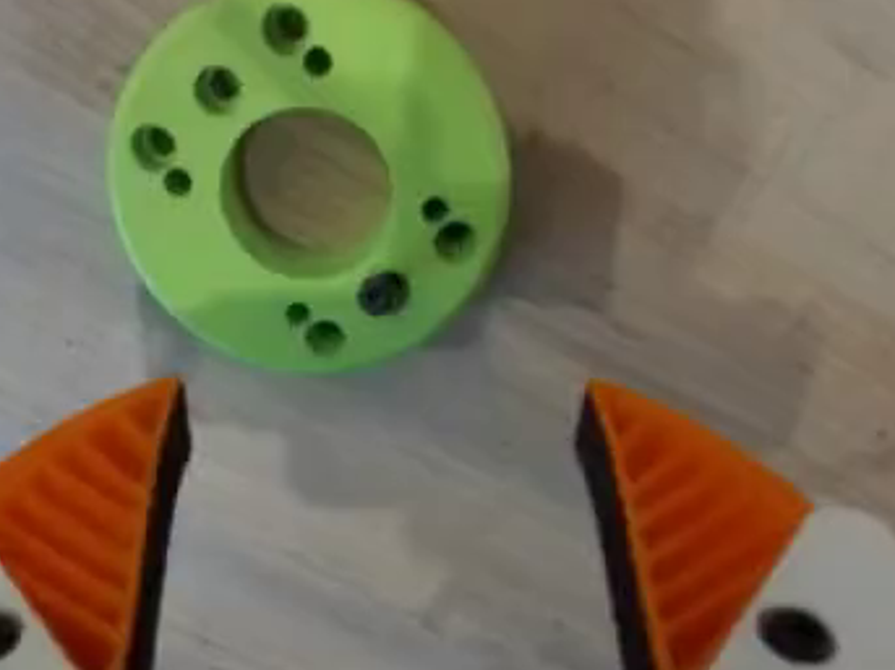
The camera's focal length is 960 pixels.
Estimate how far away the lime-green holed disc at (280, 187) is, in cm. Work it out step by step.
True size ≈ 8.7 cm
Opposite edges: (135, 260), (485, 85)
Size in the image = √((485 − 135)² + (260 − 85)²) = 391 px
Distance = focal length × true size / size in the image = 960 × 8.7 / 391 = 21.4 cm
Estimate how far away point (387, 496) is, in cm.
27.0
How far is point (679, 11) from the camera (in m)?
0.208
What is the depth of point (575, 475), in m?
0.263
